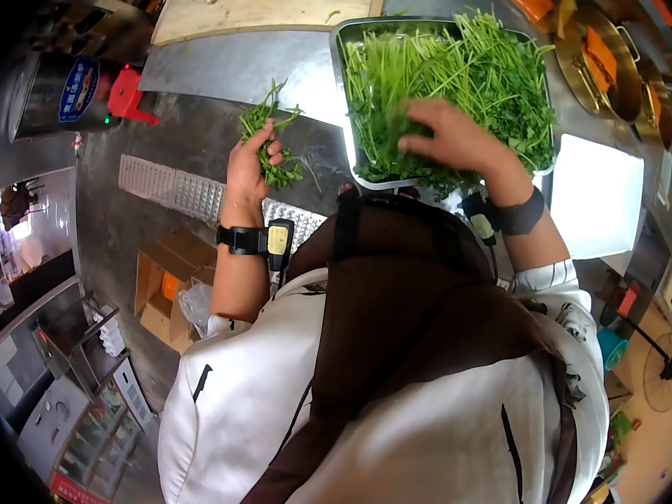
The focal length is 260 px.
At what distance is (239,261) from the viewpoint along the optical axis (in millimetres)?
327

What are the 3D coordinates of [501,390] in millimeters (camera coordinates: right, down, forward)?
(104, 91, 123)

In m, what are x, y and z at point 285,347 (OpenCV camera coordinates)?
(-0.032, 0.060, 0.153)

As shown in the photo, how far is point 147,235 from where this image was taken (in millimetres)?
1330

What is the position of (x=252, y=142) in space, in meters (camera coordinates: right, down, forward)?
(-0.116, -0.146, 0.316)

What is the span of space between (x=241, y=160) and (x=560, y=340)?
420mm

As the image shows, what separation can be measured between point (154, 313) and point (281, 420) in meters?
1.628

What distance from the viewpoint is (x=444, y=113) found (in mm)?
243

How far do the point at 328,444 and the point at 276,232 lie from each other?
27.0cm

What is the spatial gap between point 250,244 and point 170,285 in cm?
138.0

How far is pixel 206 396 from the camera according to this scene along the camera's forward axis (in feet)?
0.478

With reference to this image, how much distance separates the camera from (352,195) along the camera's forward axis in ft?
1.529

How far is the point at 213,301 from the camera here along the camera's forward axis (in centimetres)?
32.9

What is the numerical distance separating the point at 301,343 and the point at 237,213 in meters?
0.225

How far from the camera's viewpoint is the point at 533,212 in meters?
0.224

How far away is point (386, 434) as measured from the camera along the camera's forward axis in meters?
0.114

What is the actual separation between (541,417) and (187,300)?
48.14 inches

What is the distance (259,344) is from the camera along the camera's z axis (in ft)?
0.504
